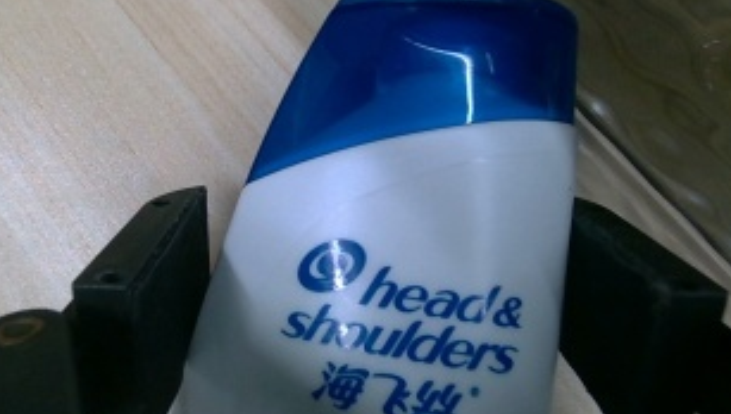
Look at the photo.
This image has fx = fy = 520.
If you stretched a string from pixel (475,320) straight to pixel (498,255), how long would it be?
0.3 in.
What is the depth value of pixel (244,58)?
4.4 in.
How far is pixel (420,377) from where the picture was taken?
2.5 in.
